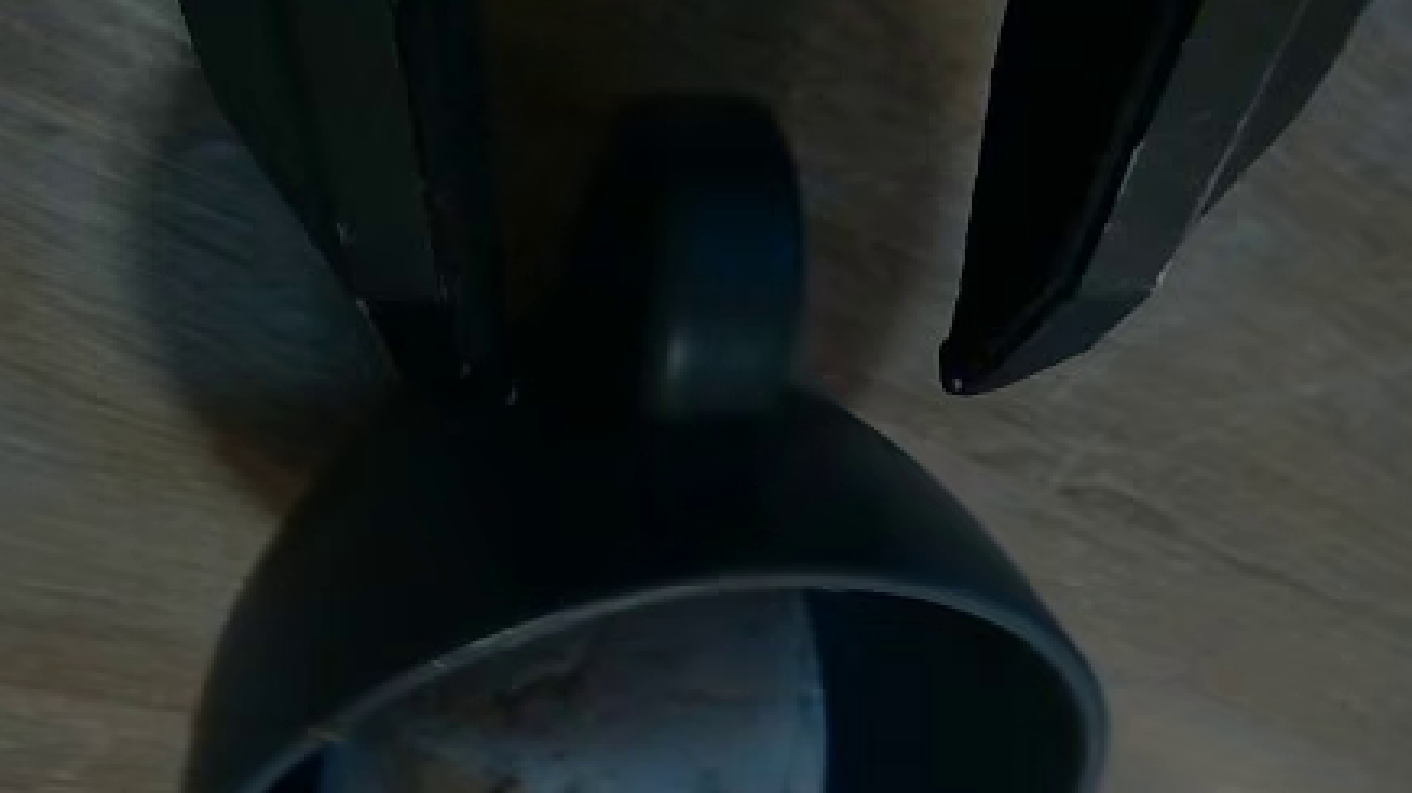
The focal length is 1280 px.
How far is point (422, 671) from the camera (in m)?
0.091
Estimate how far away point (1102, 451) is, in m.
0.182
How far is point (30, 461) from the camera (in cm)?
14.3
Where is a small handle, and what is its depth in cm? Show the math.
Position in the image: (675, 309)
Endpoints: (662, 98), (662, 415)
Size in pixels = 415 - 98 = 317 px
True size ≈ 2.5 cm
Distance from the camera = focal length × true size / size in pixels = 1280 × 2.5 / 317 = 10.1 cm
